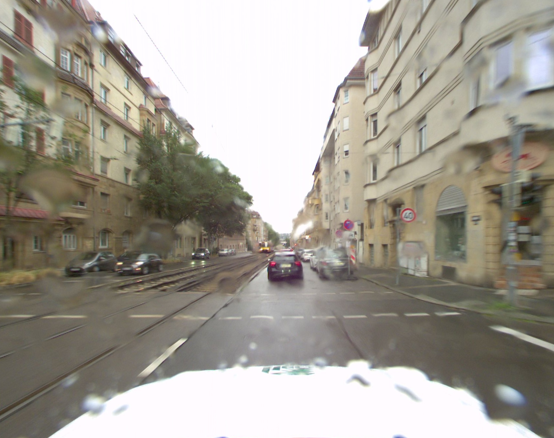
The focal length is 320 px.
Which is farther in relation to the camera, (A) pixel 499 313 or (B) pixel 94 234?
(B) pixel 94 234

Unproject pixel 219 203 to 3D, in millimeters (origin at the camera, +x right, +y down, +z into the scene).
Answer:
(-6450, -1667, 35661)

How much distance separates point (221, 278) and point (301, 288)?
7147 mm

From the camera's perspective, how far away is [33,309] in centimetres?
776

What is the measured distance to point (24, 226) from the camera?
2008 cm

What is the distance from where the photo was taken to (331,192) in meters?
46.6

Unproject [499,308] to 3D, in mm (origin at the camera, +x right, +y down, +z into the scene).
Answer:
(5029, 1995, 6896)

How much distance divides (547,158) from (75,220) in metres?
27.9

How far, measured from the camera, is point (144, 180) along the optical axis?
1136 inches

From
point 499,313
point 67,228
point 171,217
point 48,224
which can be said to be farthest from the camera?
point 171,217

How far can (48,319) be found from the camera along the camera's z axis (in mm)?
6749

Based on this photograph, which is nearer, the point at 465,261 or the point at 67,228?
the point at 465,261

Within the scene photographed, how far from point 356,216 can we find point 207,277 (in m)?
18.1

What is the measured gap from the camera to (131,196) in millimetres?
34229

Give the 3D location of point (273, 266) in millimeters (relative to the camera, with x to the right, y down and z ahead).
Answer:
(-172, 2236, 14833)

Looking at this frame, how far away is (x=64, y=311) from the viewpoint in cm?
778

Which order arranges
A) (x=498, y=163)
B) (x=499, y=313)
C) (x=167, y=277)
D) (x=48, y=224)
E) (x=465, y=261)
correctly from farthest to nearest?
(x=48, y=224), (x=167, y=277), (x=465, y=261), (x=498, y=163), (x=499, y=313)

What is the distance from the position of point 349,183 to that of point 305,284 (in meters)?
20.3

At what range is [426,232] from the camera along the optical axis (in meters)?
14.4

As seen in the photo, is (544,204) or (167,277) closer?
(544,204)

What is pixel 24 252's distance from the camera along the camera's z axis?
20.0 metres

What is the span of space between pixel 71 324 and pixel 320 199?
4945cm

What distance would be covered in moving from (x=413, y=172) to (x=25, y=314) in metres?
16.3
